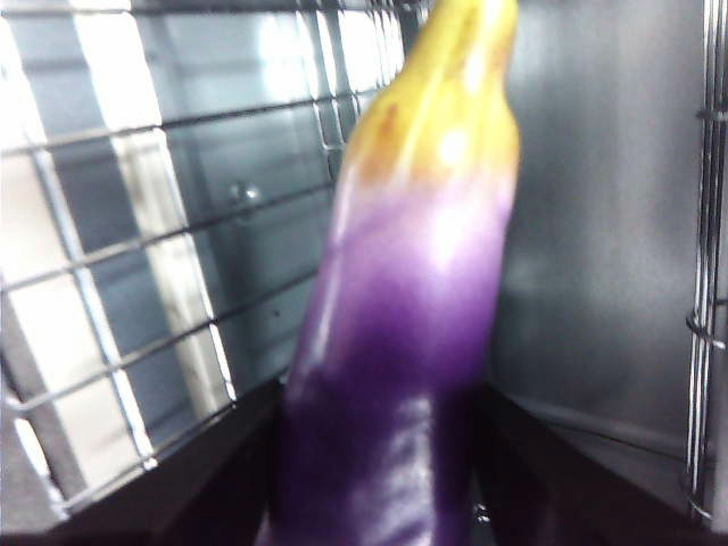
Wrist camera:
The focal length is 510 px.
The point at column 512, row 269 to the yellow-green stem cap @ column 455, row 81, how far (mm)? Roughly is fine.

192 mm

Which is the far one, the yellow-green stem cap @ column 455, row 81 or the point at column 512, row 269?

the point at column 512, row 269

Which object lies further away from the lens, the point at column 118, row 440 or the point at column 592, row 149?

the point at column 592, row 149

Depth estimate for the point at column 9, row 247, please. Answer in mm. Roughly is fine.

159 mm

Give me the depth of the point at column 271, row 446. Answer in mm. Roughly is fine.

107 mm

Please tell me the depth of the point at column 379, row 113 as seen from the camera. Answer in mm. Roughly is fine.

106 mm

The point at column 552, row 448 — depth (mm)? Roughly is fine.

86 mm

